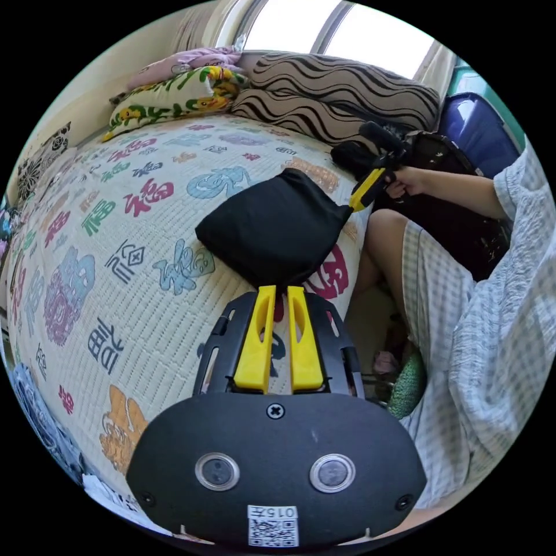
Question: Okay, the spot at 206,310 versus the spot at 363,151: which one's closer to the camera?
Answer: spot at 206,310

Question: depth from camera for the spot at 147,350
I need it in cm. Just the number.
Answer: 17

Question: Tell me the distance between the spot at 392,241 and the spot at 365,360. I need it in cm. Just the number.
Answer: 71

